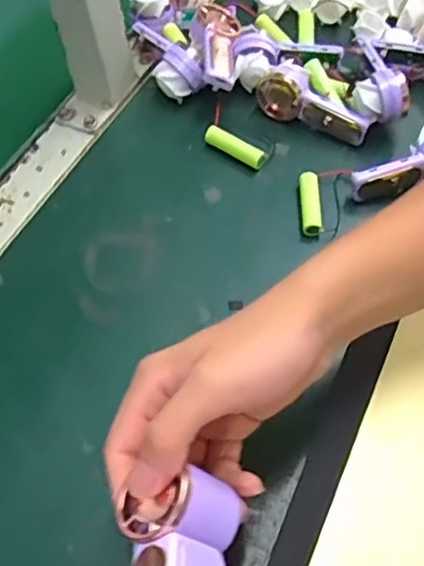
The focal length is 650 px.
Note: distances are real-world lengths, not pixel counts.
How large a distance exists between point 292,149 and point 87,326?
213mm

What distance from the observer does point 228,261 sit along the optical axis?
473 mm

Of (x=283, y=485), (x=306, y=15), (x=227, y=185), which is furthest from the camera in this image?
(x=306, y=15)

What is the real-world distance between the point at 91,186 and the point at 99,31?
11.3 cm

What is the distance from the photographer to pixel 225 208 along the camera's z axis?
1.620 feet

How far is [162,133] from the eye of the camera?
54.3cm

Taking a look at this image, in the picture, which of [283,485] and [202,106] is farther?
[202,106]

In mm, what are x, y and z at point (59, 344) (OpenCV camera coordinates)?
(-99, 40, 439)

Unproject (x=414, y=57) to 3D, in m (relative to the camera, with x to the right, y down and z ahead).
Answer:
(0.170, -0.189, 0.541)

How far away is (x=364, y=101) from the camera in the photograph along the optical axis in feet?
1.624

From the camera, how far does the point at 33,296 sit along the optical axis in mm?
458

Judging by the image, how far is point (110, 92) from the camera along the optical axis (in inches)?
21.28

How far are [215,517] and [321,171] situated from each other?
0.296 meters

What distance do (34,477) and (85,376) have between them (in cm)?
6.7

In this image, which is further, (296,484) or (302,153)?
(302,153)

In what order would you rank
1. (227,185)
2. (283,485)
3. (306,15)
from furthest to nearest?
(306,15), (227,185), (283,485)

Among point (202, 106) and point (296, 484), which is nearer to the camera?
point (296, 484)

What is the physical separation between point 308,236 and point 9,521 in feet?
0.888

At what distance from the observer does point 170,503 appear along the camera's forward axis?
0.954 feet

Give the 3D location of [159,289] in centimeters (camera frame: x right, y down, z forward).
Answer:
(-3.5, 0.4, 45.9)

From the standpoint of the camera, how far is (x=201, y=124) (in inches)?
20.89

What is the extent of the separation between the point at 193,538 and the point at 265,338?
0.094 metres

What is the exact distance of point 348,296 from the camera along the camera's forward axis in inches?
12.57
